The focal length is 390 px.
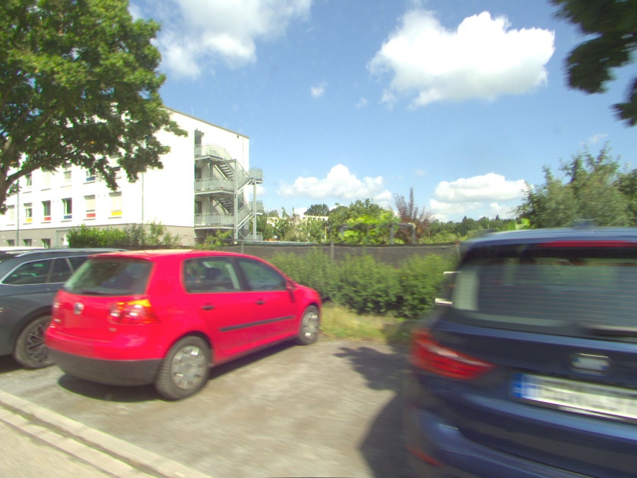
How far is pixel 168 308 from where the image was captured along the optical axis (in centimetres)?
377

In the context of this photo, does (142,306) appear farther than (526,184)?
No

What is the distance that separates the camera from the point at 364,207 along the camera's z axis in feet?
90.3

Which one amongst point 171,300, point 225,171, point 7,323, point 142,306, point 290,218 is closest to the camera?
point 171,300

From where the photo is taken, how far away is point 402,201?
14.8m

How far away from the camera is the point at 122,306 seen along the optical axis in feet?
11.8

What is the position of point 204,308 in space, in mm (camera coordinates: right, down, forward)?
(-1226, 712, 4142)

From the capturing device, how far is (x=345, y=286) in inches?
358

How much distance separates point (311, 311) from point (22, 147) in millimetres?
7490

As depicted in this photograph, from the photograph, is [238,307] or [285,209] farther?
[285,209]

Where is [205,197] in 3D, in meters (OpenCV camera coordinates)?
(-9.93, -3.49, 34.12)

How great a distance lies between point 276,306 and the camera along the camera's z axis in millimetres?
5288

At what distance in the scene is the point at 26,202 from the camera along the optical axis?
3622cm

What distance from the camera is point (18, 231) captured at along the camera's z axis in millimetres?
36499

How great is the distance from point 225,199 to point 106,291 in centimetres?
3306

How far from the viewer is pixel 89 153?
11469 mm

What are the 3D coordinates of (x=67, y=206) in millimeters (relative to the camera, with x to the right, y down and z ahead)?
(-21386, -2606, 32811)

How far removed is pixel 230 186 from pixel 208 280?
93.3ft

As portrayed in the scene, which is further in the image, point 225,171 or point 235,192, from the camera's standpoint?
point 225,171

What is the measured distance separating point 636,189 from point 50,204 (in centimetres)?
4071

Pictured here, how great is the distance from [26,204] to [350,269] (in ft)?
129

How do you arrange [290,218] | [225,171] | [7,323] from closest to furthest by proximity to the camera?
[7,323] < [225,171] < [290,218]

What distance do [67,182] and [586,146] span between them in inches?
1431
